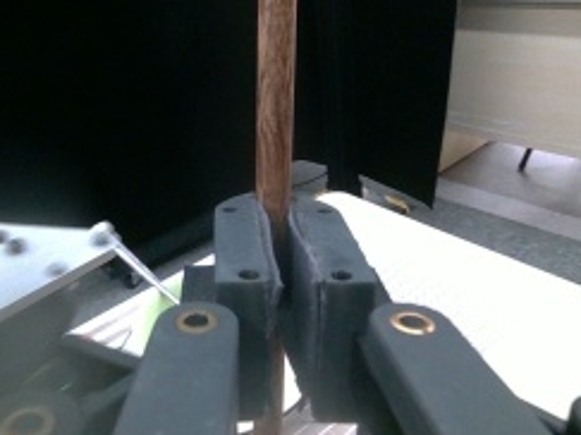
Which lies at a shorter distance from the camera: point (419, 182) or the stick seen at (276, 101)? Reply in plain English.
Going with the stick seen at (276, 101).

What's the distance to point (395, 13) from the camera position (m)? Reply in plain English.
Somewhere near 1.43 metres.

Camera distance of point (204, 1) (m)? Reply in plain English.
Roughly 1.36 metres.

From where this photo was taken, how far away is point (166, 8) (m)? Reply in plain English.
Looks like 1.29 metres.

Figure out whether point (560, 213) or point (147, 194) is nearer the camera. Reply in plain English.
Point (147, 194), I think.

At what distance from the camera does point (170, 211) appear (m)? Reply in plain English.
I'd estimate 1.54 metres.

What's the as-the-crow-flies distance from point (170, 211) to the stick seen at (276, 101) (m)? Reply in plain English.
My estimate is 1.49 metres.

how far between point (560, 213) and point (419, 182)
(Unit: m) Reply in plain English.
Around 0.52 metres, point to point.

